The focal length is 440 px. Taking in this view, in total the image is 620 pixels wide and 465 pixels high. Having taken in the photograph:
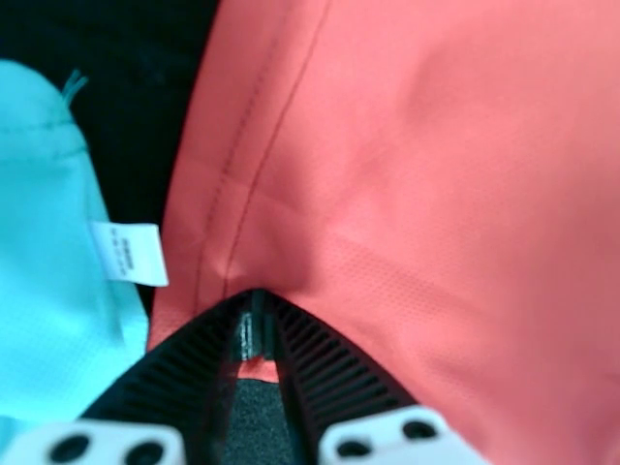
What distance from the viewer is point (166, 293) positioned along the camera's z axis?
0.131m

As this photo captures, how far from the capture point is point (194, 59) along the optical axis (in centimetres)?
11.4

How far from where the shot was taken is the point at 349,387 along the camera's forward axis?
0.088 metres

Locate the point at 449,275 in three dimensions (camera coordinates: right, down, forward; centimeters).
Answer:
(4.5, 1.5, 13.2)

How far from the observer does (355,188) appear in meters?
0.122

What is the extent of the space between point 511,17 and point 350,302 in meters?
0.088

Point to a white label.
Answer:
(131,252)

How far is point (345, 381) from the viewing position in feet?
0.294

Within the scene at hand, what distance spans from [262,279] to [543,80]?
0.094 metres

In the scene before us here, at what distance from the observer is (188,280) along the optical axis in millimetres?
130

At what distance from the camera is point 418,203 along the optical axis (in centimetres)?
12.6

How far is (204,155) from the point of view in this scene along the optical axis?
11.9 centimetres

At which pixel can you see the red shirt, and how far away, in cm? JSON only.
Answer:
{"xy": [407, 194], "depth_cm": 12.5}

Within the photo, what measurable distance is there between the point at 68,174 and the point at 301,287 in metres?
0.071

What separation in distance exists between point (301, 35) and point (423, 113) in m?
0.039

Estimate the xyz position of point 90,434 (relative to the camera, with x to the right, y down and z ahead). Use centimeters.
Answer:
(-3.4, 3.3, 7.1)
